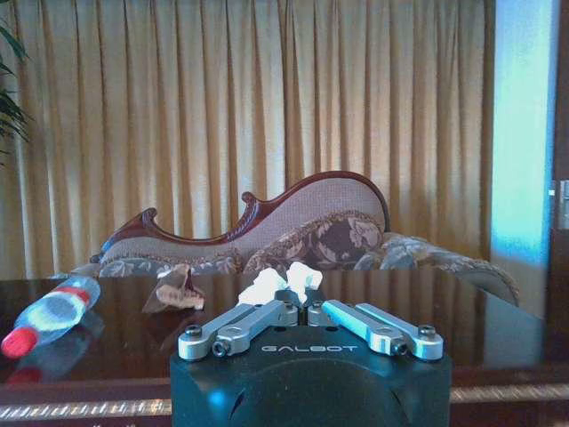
Camera-to-point (279, 124) range? Tell me briefly.
=> The camera is separated from point (279, 124) by 245cm.
Quick one: depth of the bottle at (53, 312)? Use a full sentence.
=> The z-distance from the camera to the bottle at (53, 312) is 48cm.
Which has more distance from the camera: point (185, 60) or point (540, 173)? Use a full sentence.
=> Comparing how far point (540, 173) and point (185, 60) are from the camera, the farther is point (185, 60).
Could you estimate how far point (430, 106) is from the camera? Tell me briefly.
=> The camera's distance to point (430, 106) comes out to 256cm.
From where the camera is, is point (351, 113) the more distant one compared to point (462, 382)? Yes or no?
=> Yes
How far does point (257, 119) lie from the point of view of this shot? Tell me briefly.
=> The camera sees point (257, 119) at a depth of 249cm.
